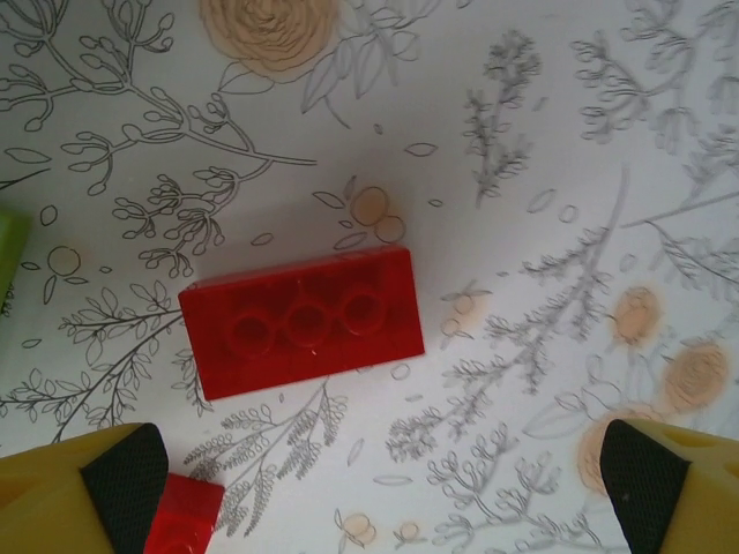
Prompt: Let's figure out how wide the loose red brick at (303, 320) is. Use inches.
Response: roughly 1.3 in

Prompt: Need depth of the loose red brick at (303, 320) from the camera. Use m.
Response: About 0.126 m.

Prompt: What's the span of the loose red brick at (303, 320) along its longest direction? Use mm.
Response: It comes to about 63 mm.

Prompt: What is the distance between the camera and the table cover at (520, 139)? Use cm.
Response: 14.7 cm or so.

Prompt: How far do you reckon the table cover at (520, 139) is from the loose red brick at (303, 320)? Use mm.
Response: Straight line: 92 mm.

